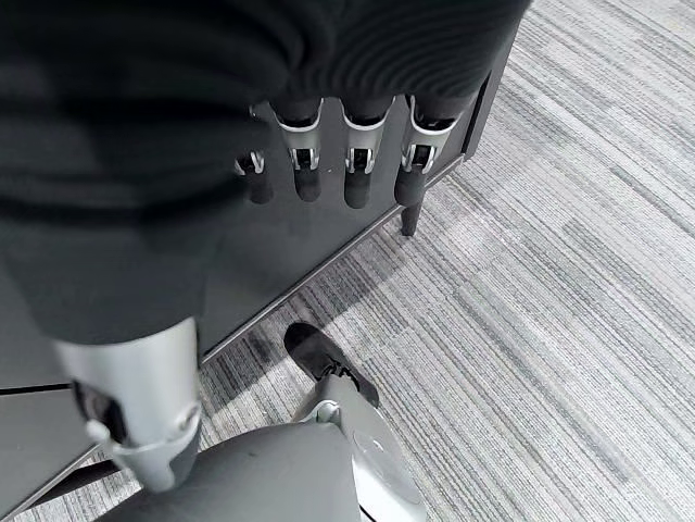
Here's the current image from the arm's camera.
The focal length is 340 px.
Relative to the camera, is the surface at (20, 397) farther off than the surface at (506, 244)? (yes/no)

No.

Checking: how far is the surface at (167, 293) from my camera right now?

Maybe 6.7 centimeters.

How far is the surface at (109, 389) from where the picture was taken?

6.9 centimeters.

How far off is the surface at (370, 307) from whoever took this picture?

The surface at (370, 307) sits about 59.8 centimeters away.

